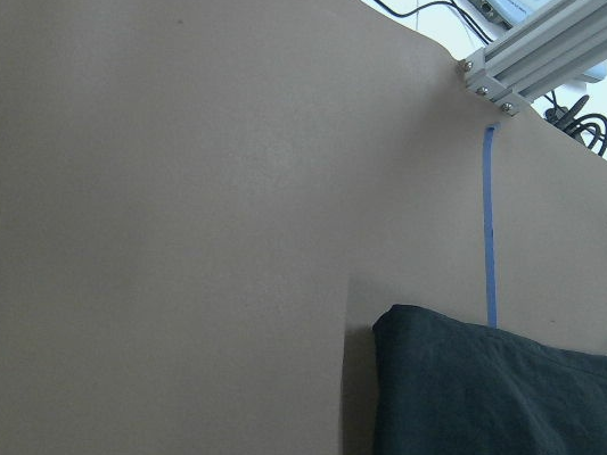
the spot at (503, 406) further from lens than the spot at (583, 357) no
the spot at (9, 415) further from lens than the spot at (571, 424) no
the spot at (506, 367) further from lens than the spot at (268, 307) yes
